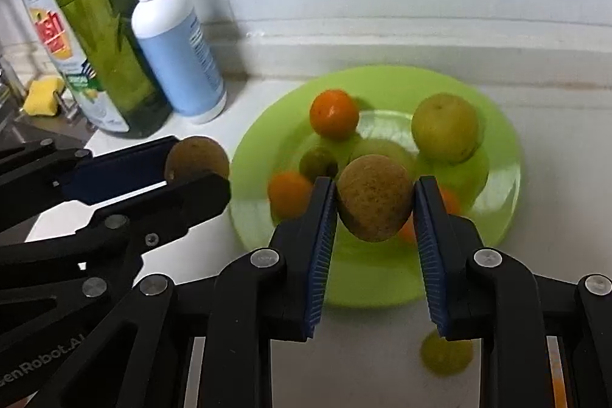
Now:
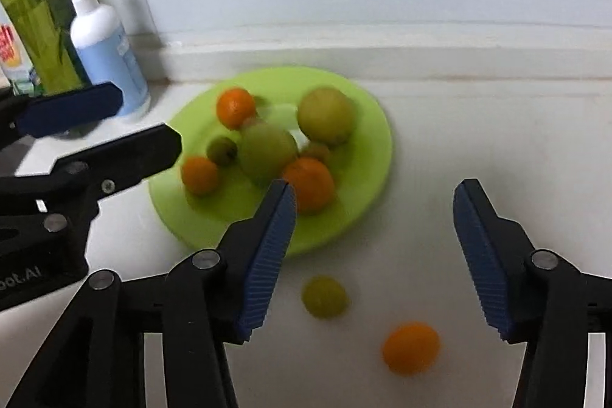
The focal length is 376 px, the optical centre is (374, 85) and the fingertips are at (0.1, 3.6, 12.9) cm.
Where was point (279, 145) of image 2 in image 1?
[384, 161]
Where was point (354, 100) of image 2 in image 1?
[478, 110]
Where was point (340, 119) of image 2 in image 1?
[464, 133]
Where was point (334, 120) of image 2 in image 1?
[457, 133]
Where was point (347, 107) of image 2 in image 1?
[471, 118]
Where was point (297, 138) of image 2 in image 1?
[411, 153]
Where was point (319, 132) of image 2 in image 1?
[439, 148]
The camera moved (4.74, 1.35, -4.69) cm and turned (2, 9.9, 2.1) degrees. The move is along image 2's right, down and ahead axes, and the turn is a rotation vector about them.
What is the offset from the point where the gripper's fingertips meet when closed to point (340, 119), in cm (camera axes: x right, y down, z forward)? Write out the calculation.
Match in image 1: (464, 133)
Lens distortion: small
Without the rotation = (464, 133) rotated by (-2, -9.9, -2.1) degrees = (400, 143)
Parallax in x = 400 - 340 = 60 px
Pixels from centre = 400 - 374 = 26 px
Depth = (focal length · move right - pixels from centre · move ahead) / parallax = (376 · 4.74 - 26 · (-4.69)) / 60 = (1782.24 - (-121.94)) / 60 = 1904.18 / 60 = 31.7 cm
Right of the camera = (x - centre x) · depth / focal length = (340 - 374) · 31.7 / 376 = -2.9 cm
Down from the camera = (y - centre y) · depth / focal length = (119 - 85) · 31.7 / 376 = 2.9 cm
Offset = (right, down, depth) - fingertips = (-2.9, 2.9, 31.7) - (0.1, 3.6, 12.9) = (-3.0, -0.7, 18.8) cm
If I closed now, would that point be between the fingertips? no
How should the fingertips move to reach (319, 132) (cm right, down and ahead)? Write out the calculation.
Match in image 1: (439, 148)
Lens distortion: small
Without the rotation = (439, 148) rotated by (-2, -9.9, -2.1) degrees = (376, 159)
Parallax in x = 376 - 319 = 57 px
Pixels from centre = 376 - 374 = 2 px
Depth = (focal length · move right - pixels from centre · move ahead) / parallax = (376 · 4.74 - 2 · (-4.69)) / 57 = (1782.24 - (-9.38)) / 57 = 1791.62 / 57 = 31.4 cm
Right of the camera = (x - centre x) · depth / focal length = (319 - 374) · 31.4 / 376 = -4.6 cm
Down from the camera = (y - centre y) · depth / focal length = (132 - 85) · 31.4 / 376 = 3.9 cm
Offset = (right, down, depth) - fingertips = (-4.6, 3.9, 31.4) - (0.1, 3.6, 12.9) = (-4.7, 0.3, 18.5) cm
If I closed now, would that point be between the fingertips? no
